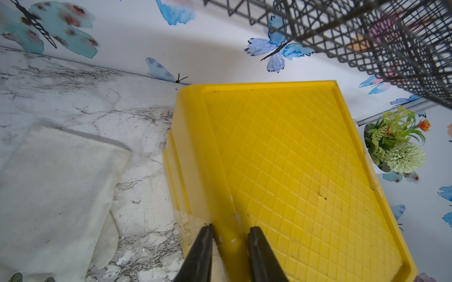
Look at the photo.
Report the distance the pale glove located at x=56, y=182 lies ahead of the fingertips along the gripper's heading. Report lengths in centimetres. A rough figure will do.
11cm.
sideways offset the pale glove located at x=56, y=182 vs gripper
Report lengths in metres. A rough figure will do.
0.24m left.
